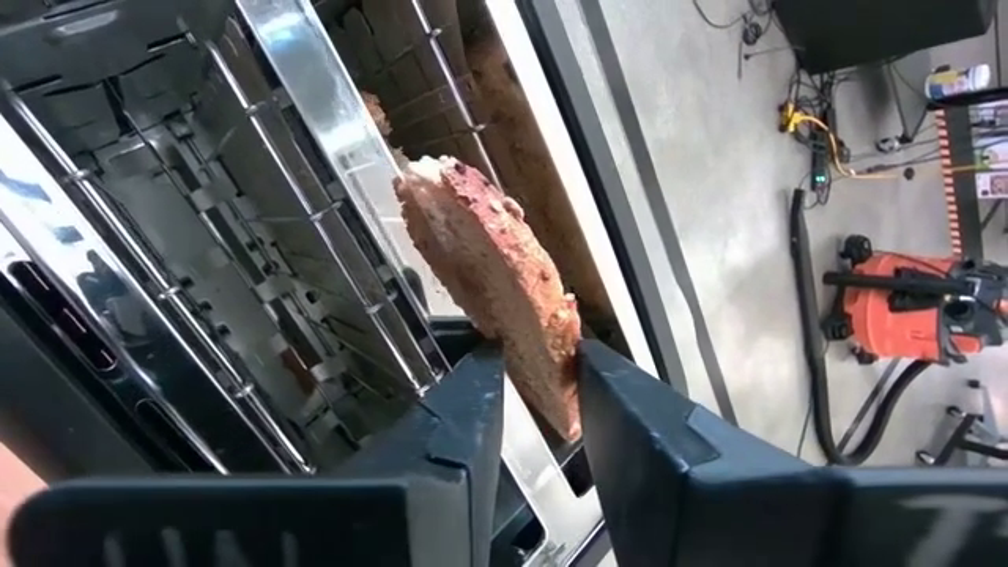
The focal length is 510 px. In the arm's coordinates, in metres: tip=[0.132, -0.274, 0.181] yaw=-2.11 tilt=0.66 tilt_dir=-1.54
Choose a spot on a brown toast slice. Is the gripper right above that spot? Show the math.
Brown toast slice: pixel (479, 259)
Spot straight below the gripper: (542, 370)
Offset right in the image ≈ -0.016 m
Offset up in the image ≈ 0.023 m
Image right, in the arm's axes = (cos(yaw), sin(yaw)) = (cos(-2.11), sin(-2.11)) = (-0.513, -0.858)
Image up, in the arm's axes = (-sin(yaw), cos(yaw)) = (0.858, -0.513)
Move = offset right × image right + offset up × image up = -0.016 × (-0.513, -0.858) + 0.023 × (0.858, -0.513) = (0.028, 0.002) m
New position = tip + move = (0.132, -0.274) + (0.028, 0.002) = (0.160, -0.272) m
Distance to move = √(0.028² + 0.002²) = 0.028 m
Lined up (within 0.02 m)? 0.028 ≥ 0.02, so no
